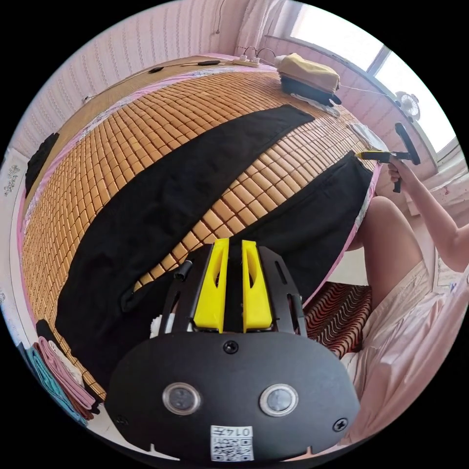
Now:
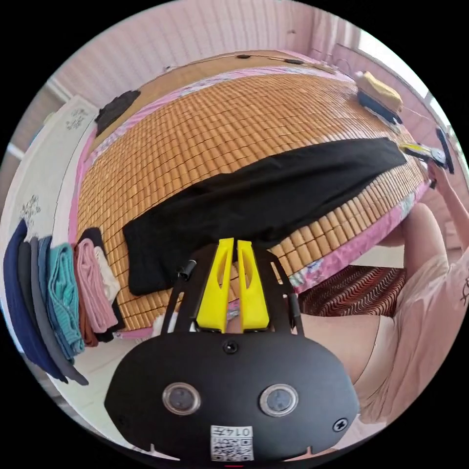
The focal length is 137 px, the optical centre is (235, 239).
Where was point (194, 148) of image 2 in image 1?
[75, 227]
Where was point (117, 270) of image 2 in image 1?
out of view
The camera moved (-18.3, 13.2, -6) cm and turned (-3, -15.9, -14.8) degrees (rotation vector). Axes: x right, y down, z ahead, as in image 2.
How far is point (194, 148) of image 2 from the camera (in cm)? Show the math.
In image 1: (75, 227)
Lens distortion: too large to triangulate
Estimated depth ≈ 34.2 cm
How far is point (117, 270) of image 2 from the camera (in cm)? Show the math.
In image 1: out of view, so can't triangulate
Estimated depth ≈ 32.2 cm
